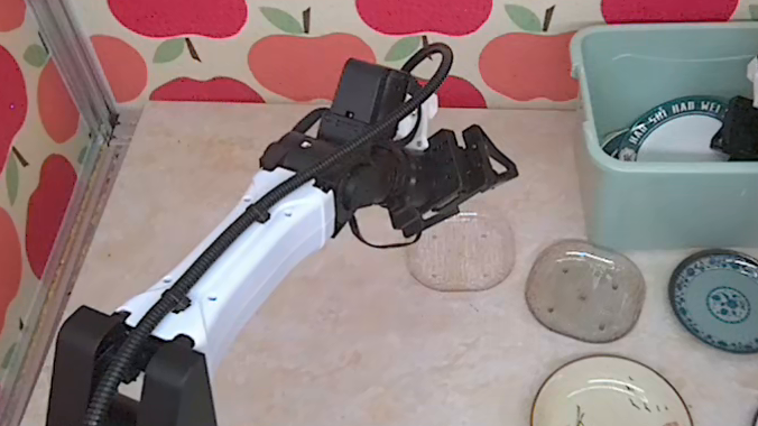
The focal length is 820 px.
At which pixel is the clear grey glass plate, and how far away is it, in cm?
(576, 289), 104.7 cm
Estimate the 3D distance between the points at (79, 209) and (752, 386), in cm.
94.6
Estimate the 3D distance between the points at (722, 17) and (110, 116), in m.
0.914
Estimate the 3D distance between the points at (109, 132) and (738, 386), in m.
0.959
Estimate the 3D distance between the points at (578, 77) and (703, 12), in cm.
25.2
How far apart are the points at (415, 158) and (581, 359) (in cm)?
34.3
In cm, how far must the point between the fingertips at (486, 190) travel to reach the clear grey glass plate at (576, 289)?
24.8
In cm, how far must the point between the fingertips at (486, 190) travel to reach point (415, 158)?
12.9
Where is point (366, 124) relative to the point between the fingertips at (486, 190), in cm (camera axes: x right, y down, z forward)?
-10.9, -5.4, -18.0
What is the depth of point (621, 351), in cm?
98.3
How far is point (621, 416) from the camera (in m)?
0.927
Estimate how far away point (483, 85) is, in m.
1.242
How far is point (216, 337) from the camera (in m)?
0.518
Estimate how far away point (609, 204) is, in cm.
100.7
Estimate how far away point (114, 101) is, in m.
1.261
